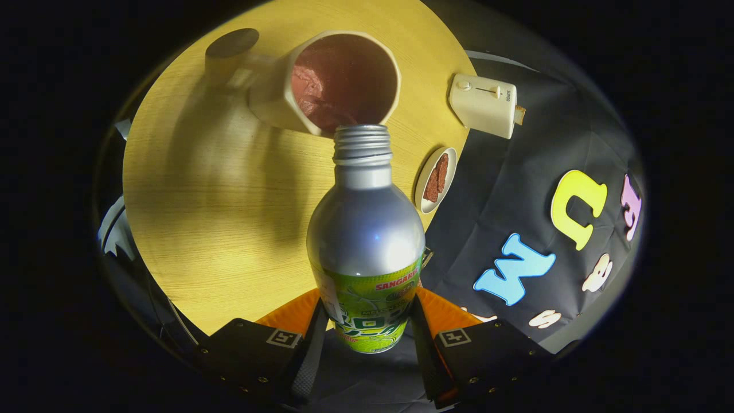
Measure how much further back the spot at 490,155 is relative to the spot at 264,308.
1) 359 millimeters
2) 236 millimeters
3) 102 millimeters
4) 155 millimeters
1
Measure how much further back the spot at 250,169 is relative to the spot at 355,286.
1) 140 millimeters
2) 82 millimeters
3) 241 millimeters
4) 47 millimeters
2
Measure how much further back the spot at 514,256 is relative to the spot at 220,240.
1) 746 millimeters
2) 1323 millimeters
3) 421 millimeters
3
